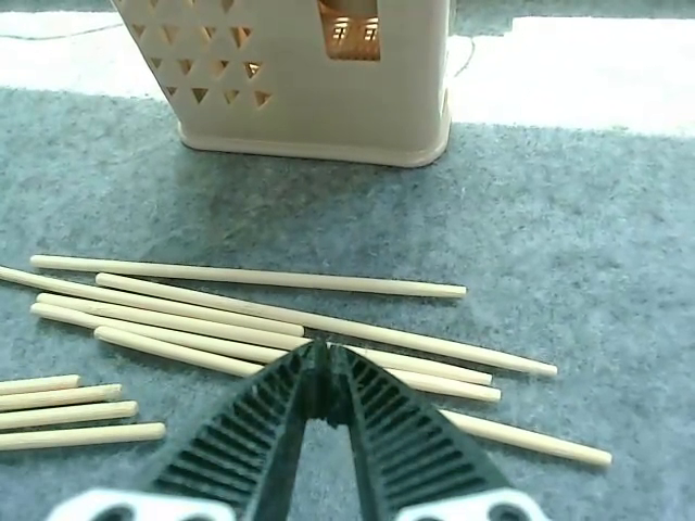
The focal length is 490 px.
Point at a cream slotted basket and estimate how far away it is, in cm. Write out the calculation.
Position in the image: (298, 78)
Opposite edges: (159, 83), (444, 83)
Span in pixels = 444 - 159 = 285 px
Physical span: about 13.2 cm
Depth = focal length * physical span / span in pixels = 490 * 13.2 / 285 = 22.7 cm
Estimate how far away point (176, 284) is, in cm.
21.3
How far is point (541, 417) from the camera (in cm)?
17.1
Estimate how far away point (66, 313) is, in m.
0.204
